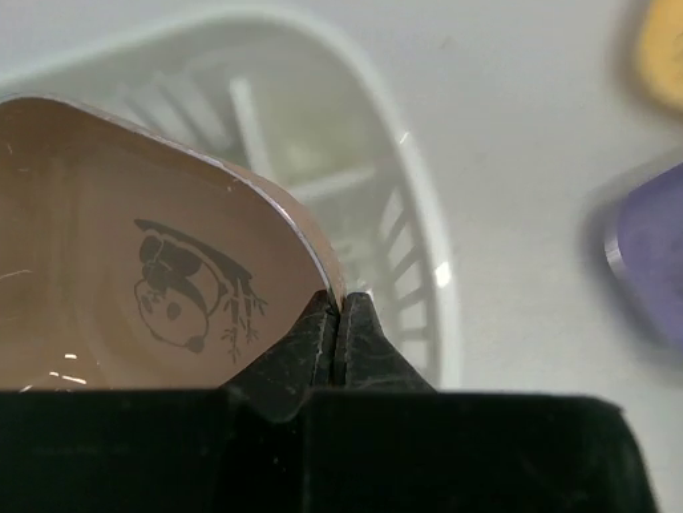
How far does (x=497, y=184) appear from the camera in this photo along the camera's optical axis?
0.427 metres

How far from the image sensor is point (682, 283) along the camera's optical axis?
0.401m

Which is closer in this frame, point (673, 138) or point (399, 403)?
point (399, 403)

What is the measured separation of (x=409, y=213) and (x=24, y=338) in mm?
174

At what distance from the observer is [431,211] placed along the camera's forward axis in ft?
0.866

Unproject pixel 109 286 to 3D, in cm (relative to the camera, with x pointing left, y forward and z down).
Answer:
(7.8, 17.9, 1.0)

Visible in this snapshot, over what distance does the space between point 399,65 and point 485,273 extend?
0.195m

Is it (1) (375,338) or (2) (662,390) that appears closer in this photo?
(1) (375,338)

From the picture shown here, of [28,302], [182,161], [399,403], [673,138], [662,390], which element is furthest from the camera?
[673,138]

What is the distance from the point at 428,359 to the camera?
258 mm

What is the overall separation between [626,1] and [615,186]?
0.175m

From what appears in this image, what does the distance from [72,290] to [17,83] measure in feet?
0.570

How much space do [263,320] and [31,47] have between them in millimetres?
456

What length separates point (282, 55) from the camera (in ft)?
0.997

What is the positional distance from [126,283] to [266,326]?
0.167 feet

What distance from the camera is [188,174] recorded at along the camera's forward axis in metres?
0.161

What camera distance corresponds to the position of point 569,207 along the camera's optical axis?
1.376 feet

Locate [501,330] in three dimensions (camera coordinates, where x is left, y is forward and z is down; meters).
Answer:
(-0.126, 0.406, 0.058)

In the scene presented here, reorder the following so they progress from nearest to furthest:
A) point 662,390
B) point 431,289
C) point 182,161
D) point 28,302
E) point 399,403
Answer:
point 399,403 < point 182,161 < point 28,302 < point 431,289 < point 662,390

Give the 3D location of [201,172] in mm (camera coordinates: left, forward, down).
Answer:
(42, 159, -26)

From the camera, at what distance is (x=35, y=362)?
18.4 cm

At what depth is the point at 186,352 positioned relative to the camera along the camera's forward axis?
17.5 cm
